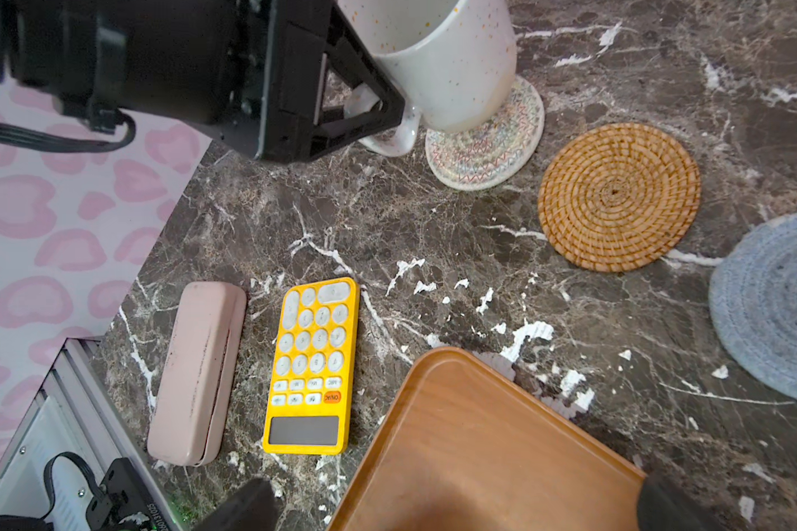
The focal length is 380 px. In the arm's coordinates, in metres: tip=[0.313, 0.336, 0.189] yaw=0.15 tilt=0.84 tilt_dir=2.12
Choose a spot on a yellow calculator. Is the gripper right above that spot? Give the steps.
Yellow calculator: pixel (306, 426)
Spot straight below the gripper: (556, 437)
Error right in the image ≈ -0.201 m
Error up in the image ≈ 0.004 m
Image right, in the arm's axes = (cos(yaw), sin(yaw)) = (cos(0.15), sin(0.15)) = (0.989, 0.149)
Image up, in the arm's axes = (-sin(yaw), cos(yaw)) = (-0.149, 0.989)
Move = error right × image right + error up × image up = -0.201 × (0.989, 0.149) + 0.004 × (-0.149, 0.989) = (-0.199, -0.026) m
Goal = tip + move = (0.313, 0.336) + (-0.199, -0.026) = (0.114, 0.310) m
Distance to move = √((-0.199)² + (-0.026)²) = 0.201 m
Lined up (within 0.02 m)? 0.201 ≥ 0.02, so no
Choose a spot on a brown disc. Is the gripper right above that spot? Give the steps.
Brown disc: pixel (619, 190)
Spot straight below the gripper: (556, 437)
Error right in the image ≈ 0.058 m
Error up in the image ≈ 0.155 m
Image right, in the arm's axes = (cos(yaw), sin(yaw)) = (cos(0.15), sin(0.15)) = (0.989, 0.149)
Image up, in the arm's axes = (-sin(yaw), cos(yaw)) = (-0.149, 0.989)
Move = error right × image right + error up × image up = 0.058 × (0.989, 0.149) + 0.155 × (-0.149, 0.989) = (0.034, 0.162) m
Goal = tip + move = (0.313, 0.336) + (0.034, 0.162) = (0.347, 0.498) m
Distance to move = √(0.034² + 0.162²) = 0.166 m
Lined up (within 0.02 m)? 0.166 ≥ 0.02, so no
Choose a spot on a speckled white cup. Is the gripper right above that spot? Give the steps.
Speckled white cup: pixel (421, 1)
Spot straight below the gripper: (556, 437)
Error right in the image ≈ -0.052 m
Error up in the image ≈ 0.265 m
Image right, in the arm's axes = (cos(yaw), sin(yaw)) = (cos(0.15), sin(0.15)) = (0.989, 0.149)
Image up, in the arm's axes = (-sin(yaw), cos(yaw)) = (-0.149, 0.989)
Move = error right × image right + error up × image up = -0.052 × (0.989, 0.149) + 0.265 × (-0.149, 0.989) = (-0.091, 0.254) m
Goal = tip + move = (0.313, 0.336) + (-0.091, 0.254) = (0.222, 0.590) m
Distance to move = √((-0.091)² + 0.254²) = 0.270 m
Lined up (within 0.02 m)? 0.270 ≥ 0.02, so no
